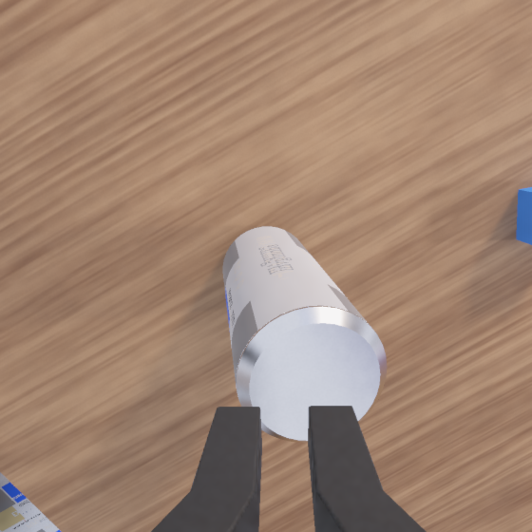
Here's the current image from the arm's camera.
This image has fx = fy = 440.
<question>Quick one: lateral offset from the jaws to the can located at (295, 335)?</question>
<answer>0.4 cm to the right</answer>
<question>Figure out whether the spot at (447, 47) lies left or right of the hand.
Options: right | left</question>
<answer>right</answer>
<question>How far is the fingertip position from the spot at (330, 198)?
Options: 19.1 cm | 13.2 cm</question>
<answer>19.1 cm</answer>
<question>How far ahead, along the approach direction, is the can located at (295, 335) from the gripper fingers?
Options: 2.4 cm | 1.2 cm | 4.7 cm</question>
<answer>4.7 cm</answer>
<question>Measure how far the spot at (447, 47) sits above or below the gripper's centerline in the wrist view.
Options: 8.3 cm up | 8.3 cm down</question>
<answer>8.3 cm up</answer>
